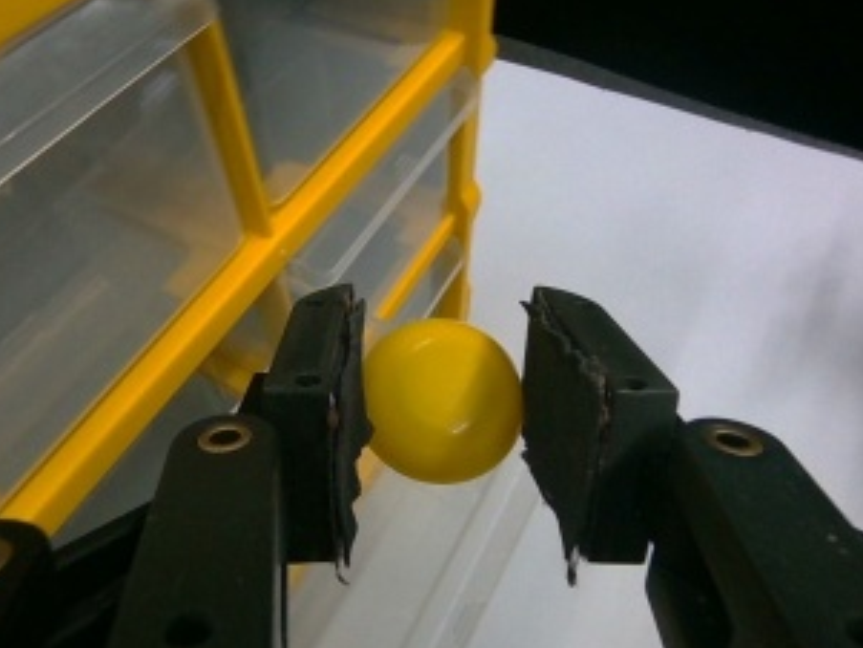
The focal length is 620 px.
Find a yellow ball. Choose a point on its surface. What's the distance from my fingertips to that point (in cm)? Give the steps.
Where the fingertips would meet: pixel (437, 360), depth ≈ 11.4 cm
Yellow ball: pixel (442, 402), depth ≈ 8.8 cm
Forward = object depth - fingertip depth = 8.8 - 11.4 = -2.6 cm
Right of the fingertips ≈ -0.1 cm
Down from the fingertips ≈ 0.4 cm
Total distance = sqrt(forward^2 + right^2 + down^2) = sqrt((-2.6)^2 + (-0.1)^2 + 0.4^2) = 2.6 cm
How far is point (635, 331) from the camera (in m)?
0.407
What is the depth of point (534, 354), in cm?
9.3
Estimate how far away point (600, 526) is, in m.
0.075
